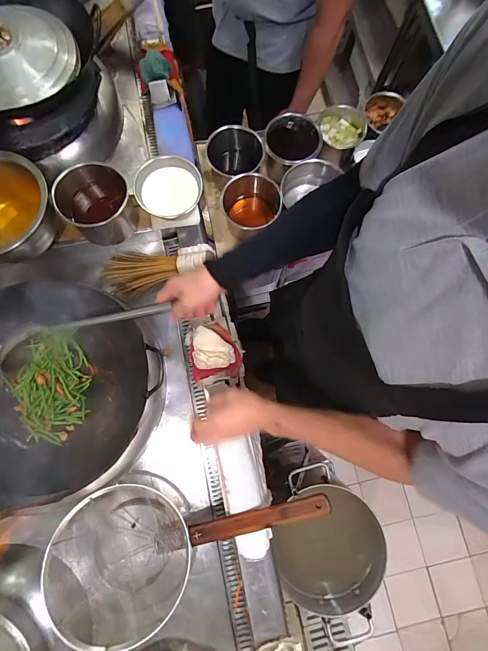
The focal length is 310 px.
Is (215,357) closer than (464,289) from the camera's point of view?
No

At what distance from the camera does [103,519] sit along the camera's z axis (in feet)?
2.42

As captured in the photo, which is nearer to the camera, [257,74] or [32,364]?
[32,364]

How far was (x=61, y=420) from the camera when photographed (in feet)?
2.33

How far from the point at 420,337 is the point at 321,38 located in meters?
0.85

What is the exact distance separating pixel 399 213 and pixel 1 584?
39.82 inches

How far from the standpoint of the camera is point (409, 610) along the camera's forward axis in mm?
1311

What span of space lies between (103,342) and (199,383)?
0.807 feet

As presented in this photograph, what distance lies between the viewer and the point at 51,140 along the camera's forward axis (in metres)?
0.81

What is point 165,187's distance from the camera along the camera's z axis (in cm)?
86.2

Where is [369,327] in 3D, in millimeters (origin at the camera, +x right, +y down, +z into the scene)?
(132, 2, 325)

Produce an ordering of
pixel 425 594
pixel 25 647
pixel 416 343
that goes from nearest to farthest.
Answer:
pixel 416 343, pixel 25 647, pixel 425 594

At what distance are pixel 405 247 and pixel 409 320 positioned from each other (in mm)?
64

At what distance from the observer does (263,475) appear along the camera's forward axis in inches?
29.26

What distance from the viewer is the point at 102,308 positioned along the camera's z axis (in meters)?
0.71

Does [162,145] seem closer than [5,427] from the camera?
No

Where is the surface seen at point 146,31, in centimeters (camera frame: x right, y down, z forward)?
(-28.8, -87.2, 91.8)

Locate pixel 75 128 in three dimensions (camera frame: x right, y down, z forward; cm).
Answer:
(-45.7, -53.4, 84.1)

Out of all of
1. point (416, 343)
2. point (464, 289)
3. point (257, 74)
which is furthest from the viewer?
point (257, 74)

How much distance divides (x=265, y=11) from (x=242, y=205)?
44.2 cm

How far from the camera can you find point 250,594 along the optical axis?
2.216ft

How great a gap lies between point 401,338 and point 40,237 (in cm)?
85.0

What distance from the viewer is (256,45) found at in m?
0.85
